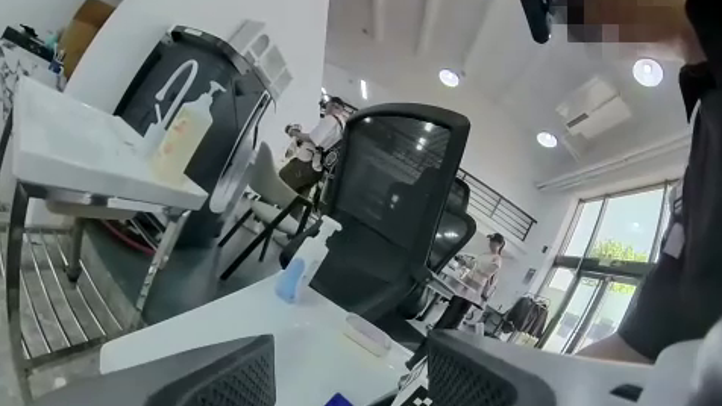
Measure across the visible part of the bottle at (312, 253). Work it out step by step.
True size ~ 16.4 cm
Edge pixels: (281, 298), (335, 221)
Size in pixels = sqrt((335 - 281)**2 + (298 - 221)**2) = 94 px
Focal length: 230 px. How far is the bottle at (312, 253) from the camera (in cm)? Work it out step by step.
Distance from the camera = focal length * true size / size in pixels = 230 * 16.4 / 94 = 40.1 cm
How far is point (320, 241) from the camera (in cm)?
39.5
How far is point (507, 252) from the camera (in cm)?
563.9
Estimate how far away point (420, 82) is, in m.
5.939
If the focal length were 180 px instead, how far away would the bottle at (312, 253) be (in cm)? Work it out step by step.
Distance from the camera = focal length * true size / size in pixels = 180 * 16.4 / 94 = 31.4 cm
